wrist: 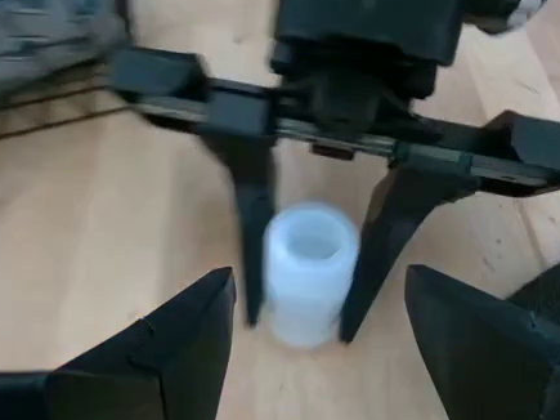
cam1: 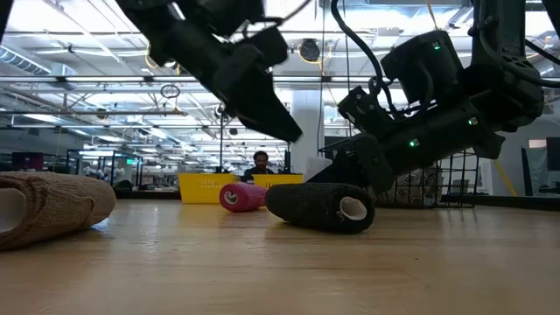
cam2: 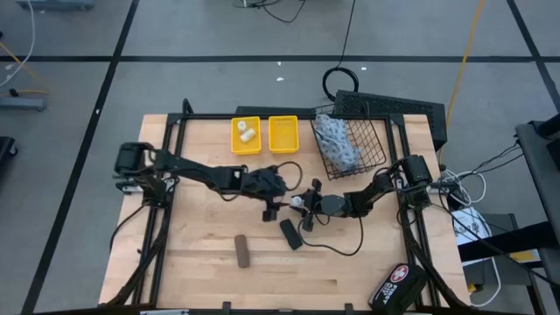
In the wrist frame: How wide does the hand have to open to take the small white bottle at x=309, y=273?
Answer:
0.031 meters
